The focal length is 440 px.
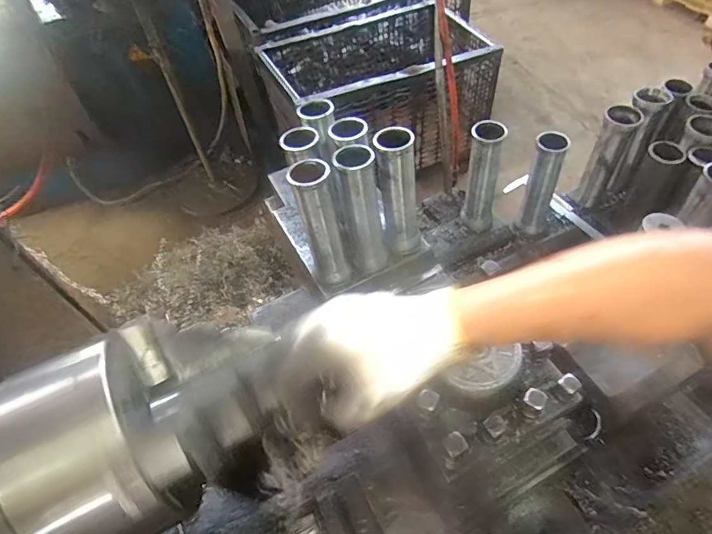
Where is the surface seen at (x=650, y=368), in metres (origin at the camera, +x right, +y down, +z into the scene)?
(0.328, 0.113, 0.467)

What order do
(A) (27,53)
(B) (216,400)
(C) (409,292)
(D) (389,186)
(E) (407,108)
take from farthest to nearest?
(A) (27,53) → (E) (407,108) → (C) (409,292) → (D) (389,186) → (B) (216,400)

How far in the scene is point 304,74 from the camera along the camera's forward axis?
2.09 metres

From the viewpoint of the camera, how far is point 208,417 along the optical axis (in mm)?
441

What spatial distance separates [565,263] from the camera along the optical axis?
305mm

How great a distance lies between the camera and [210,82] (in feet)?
6.95

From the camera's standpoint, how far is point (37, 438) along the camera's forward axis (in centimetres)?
38.7

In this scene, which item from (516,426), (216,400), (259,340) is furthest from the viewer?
(259,340)

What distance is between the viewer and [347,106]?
171.4 centimetres

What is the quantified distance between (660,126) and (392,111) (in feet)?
3.60

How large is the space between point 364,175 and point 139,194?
74.47 inches

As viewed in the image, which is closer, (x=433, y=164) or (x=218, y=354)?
(x=218, y=354)

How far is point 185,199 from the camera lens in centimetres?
208.7

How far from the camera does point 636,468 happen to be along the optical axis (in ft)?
1.66

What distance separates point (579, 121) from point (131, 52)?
2.15 meters

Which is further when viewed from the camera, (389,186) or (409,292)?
(409,292)

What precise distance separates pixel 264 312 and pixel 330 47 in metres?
1.71

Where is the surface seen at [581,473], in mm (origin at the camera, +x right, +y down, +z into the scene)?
(268, 244, 503)

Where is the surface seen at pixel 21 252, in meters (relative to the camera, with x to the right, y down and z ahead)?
(-0.556, -0.024, 0.795)

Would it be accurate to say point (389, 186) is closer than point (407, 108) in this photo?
Yes

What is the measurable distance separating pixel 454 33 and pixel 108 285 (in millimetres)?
1831

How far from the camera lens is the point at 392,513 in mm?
512

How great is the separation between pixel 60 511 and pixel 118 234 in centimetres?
190.0
